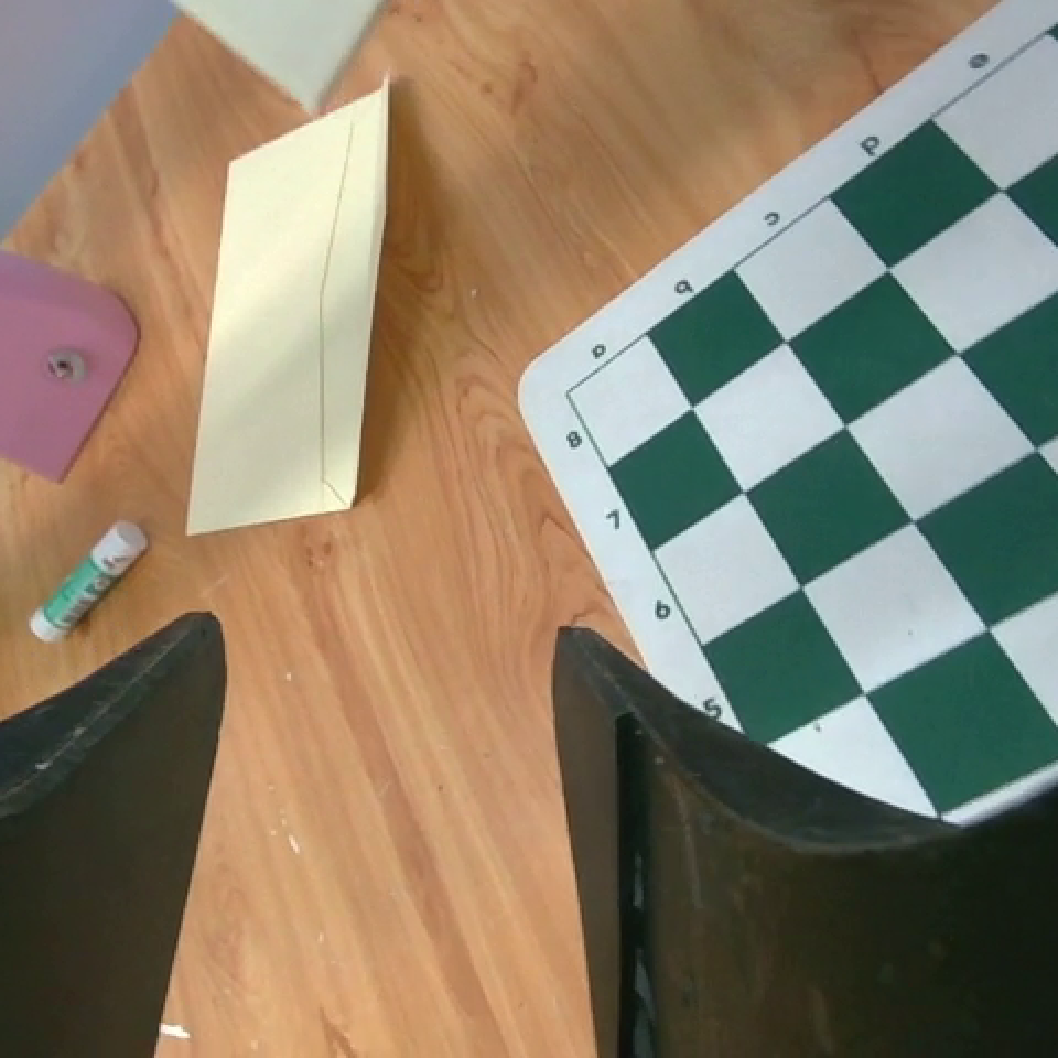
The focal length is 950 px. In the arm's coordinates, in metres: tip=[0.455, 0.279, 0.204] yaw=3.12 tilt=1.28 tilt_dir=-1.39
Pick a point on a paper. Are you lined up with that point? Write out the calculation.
Paper: pixel (305, 188)
Where the gripper would land if lowered straight down: (740, 743)
Offset right in the picture: about -0.191 m
Offset up in the picture: about 0.297 m
Picture right, in the arm's axes = (cos(yaw), sin(yaw)) = (cos(3.12), sin(3.12)) = (-1.000, 0.022)
Picture up, in the arm's axes = (-sin(yaw), cos(yaw)) = (-0.022, -1.000)
Move = offset right * picture right + offset up * picture up = -0.191 * (-1.000, 0.022) + 0.297 * (-0.022, -1.000) = (0.184, -0.301) m
New position = tip + move = (0.455, 0.279) + (0.184, -0.301) = (0.639, -0.022) m
Length of the move = sqrt(0.184^2 + (-0.301)^2) = 0.353 m
Lined up (within 0.02 m)? 0.353 >= 0.02, so no
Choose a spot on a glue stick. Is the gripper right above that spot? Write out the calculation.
Glue stick: pixel (124, 541)
Where the gripper would land if lowered straight down: (740, 743)
Offset right in the picture: about -0.301 m
Offset up in the picture: about 0.122 m
Picture right, in the arm's axes = (cos(yaw), sin(yaw)) = (cos(3.12), sin(3.12)) = (-1.000, 0.022)
Picture up, in the arm's axes = (-sin(yaw), cos(yaw)) = (-0.022, -1.000)
Move = offset right * picture right + offset up * picture up = -0.301 * (-1.000, 0.022) + 0.122 * (-0.022, -1.000) = (0.298, -0.129) m
New position = tip + move = (0.455, 0.279) + (0.298, -0.129) = (0.753, 0.150) m
Length of the move = sqrt(0.298^2 + (-0.129)^2) = 0.325 m
Lined up (within 0.02 m)? 0.325 >= 0.02, so no
